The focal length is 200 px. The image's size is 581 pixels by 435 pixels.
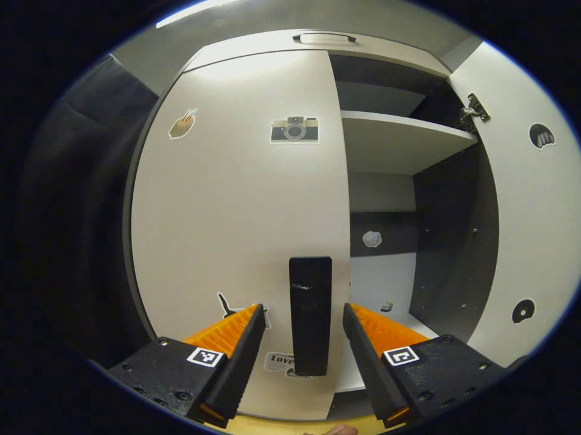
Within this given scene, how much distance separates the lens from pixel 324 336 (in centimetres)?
11.4

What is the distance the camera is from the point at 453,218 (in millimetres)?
265

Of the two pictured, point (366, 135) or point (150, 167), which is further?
point (366, 135)

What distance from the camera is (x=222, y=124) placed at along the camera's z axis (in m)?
0.16

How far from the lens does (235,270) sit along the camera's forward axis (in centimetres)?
15.4

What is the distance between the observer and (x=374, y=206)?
0.43 meters

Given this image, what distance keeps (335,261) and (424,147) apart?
27.3 cm

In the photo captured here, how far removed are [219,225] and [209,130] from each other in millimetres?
109

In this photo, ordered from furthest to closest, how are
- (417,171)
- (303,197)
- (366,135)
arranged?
(417,171) → (366,135) → (303,197)

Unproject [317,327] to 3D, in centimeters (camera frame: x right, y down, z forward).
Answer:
(1.8, 8.8, 11.5)

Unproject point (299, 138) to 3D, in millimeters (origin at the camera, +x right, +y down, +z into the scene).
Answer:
(7, -77, 153)

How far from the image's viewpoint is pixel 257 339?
0.11 meters

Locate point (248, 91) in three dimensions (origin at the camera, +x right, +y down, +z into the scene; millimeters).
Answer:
(-48, -153, 164)

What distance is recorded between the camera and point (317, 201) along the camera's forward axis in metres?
0.15

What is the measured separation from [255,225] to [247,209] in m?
0.02

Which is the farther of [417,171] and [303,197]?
[417,171]

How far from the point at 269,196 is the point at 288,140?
0.188ft

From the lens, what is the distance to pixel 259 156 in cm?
15.6

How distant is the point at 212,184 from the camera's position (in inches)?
6.31

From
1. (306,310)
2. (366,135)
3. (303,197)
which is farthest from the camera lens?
(366,135)

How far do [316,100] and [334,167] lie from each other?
8.3 centimetres

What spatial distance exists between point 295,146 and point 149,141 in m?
0.19

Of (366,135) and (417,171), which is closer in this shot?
(366,135)
